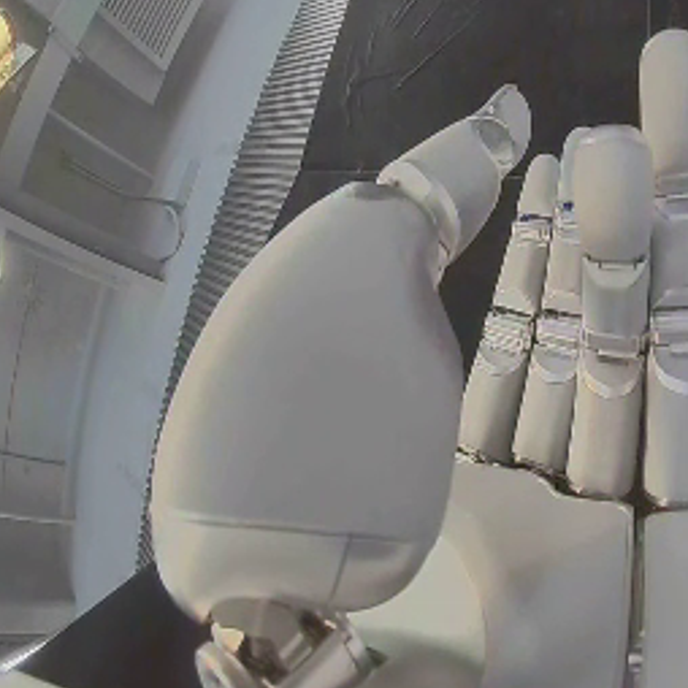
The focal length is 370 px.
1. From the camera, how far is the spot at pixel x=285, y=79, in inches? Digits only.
50.1
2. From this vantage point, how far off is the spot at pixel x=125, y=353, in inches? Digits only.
61.2
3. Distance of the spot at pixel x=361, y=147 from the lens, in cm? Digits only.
92.6
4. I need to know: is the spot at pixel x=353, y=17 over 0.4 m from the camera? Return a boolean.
true
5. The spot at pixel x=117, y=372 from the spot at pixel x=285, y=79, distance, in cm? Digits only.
122.1
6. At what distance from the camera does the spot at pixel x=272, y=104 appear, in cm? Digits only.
130.3
